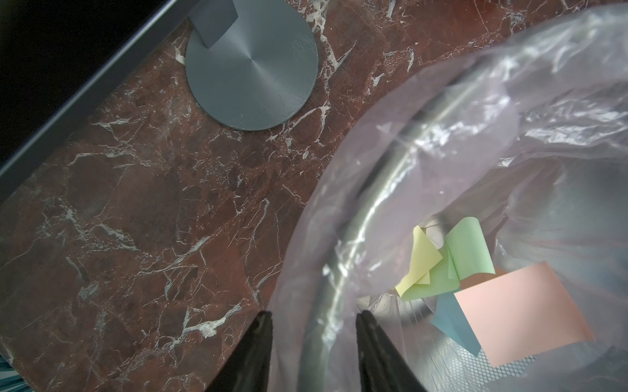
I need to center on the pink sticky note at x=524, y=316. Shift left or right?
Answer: Pretty sure it's right.
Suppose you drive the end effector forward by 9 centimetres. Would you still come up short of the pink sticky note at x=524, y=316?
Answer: no
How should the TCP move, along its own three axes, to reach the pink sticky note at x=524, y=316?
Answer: Move 16.4 centimetres right, 6.8 centimetres down and 5.0 centimetres forward.
